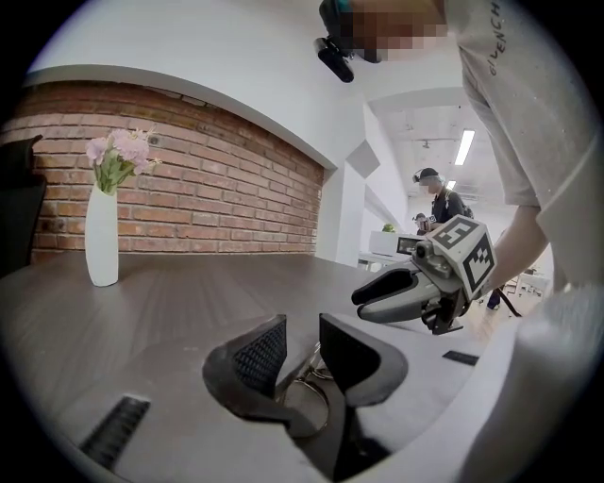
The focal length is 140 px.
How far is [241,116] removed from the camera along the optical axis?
0.537m

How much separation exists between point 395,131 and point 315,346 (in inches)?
135.75

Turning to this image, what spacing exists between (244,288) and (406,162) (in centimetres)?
426.1

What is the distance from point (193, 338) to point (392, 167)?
315.8 centimetres

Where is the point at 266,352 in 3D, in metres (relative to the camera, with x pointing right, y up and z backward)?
(-0.023, -0.071, -0.076)

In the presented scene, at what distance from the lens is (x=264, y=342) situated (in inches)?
2.93

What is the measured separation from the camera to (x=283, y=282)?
0.376m

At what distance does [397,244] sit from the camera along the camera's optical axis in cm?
133.6

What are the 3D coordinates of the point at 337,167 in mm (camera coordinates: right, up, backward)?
(270, 583, -1024)

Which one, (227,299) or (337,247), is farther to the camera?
(337,247)

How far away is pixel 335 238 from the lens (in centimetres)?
104.2

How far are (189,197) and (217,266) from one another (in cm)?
34.5

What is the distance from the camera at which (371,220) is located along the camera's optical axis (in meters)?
2.093

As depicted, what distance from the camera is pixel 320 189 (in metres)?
1.123

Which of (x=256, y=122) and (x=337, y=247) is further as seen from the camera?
(x=337, y=247)

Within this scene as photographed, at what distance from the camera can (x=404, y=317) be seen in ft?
0.441

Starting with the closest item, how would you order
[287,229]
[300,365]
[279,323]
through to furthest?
1. [279,323]
2. [300,365]
3. [287,229]
